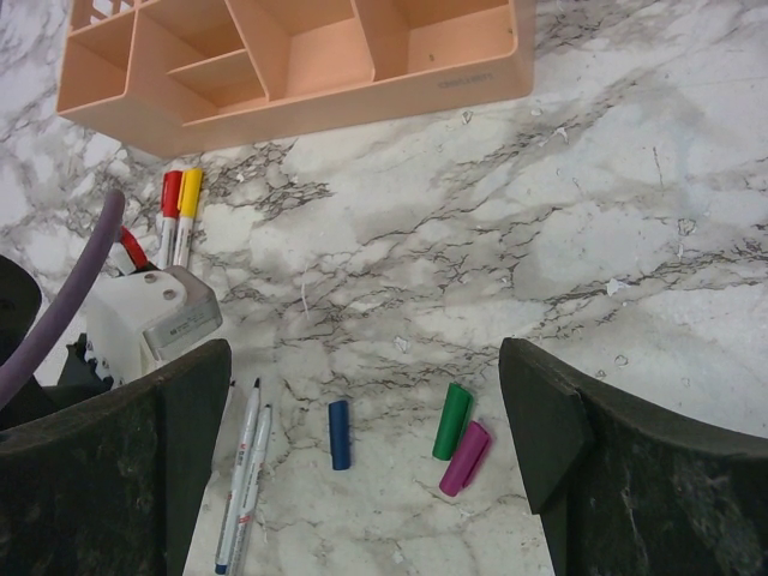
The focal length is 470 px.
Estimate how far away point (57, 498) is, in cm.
6.8
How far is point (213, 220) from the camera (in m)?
0.378
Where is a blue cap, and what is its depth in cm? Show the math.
Position in the image: (337, 408)
Edge pixels: (338, 401), (341, 469)
Span in the image = sqrt((341 - 338)**2 + (469 - 401)**2) = 68 px
Actual span ~ 4.1 cm
Depth = focal length * actual span / span in the image = 470 * 4.1 / 68 = 28.3 cm
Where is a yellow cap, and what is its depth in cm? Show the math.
Position in the image: (193, 177)
Edge pixels: (185, 217), (193, 169)
Span in the image = sqrt((193 - 185)**2 + (217 - 169)**2) = 49 px
Actual span ~ 3.9 cm
Depth = focal length * actual span / span in the image = 470 * 3.9 / 49 = 37.4 cm
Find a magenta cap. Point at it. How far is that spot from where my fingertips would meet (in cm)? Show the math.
Where the fingertips would meet: pixel (364, 348), depth ~ 14.9 cm
Magenta cap: pixel (473, 449), depth ~ 25.1 cm
Ahead = object depth - fingertip depth = 25.1 - 14.9 = 10.2 cm
Right of the fingertips ~ 5.3 cm
Down from the fingertips ~ 6.7 cm
Total distance = sqrt(ahead**2 + right**2 + down**2) = sqrt(10.2**2 + 5.3**2 + 6.7**2) = 13.3 cm
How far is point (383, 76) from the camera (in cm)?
28.0
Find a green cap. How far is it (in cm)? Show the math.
Position in the image: (457, 411)
Edge pixels: (445, 459), (462, 388)
Span in the image = sqrt((462 - 445)**2 + (459 - 388)**2) = 73 px
Actual span ~ 4.0 cm
Depth = focal length * actual span / span in the image = 470 * 4.0 / 73 = 25.8 cm
